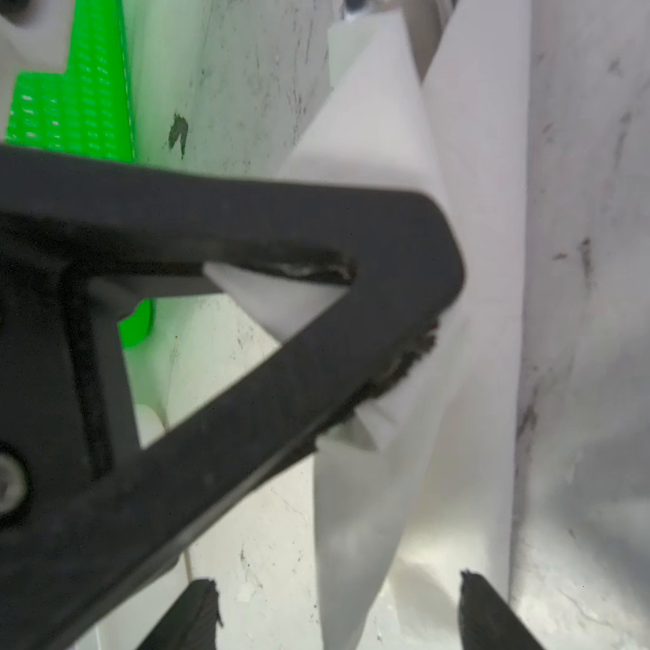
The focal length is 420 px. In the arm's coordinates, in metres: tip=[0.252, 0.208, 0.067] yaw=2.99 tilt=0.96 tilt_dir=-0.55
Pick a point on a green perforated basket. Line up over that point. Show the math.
Green perforated basket: at (69, 112)
Spot straight below the gripper: (459, 523)
Offset right in the picture ≈ -0.278 m
Offset up in the picture ≈ 0.178 m
Picture right, in the arm's axes = (cos(yaw), sin(yaw)) = (cos(2.99), sin(2.99)) = (-0.989, 0.151)
Picture up, in the arm's axes = (-sin(yaw), cos(yaw)) = (-0.151, -0.989)
Move = offset right × picture right + offset up × picture up = -0.278 × (-0.989, 0.151) + 0.178 × (-0.151, -0.989) = (0.248, -0.218) m
New position = tip + move = (0.252, 0.208) + (0.248, -0.218) = (0.500, -0.010) m
Distance to move = √(0.248² + (-0.218)²) = 0.330 m
Lined up already (within 0.02 m)? 0.330 ≥ 0.02, so no
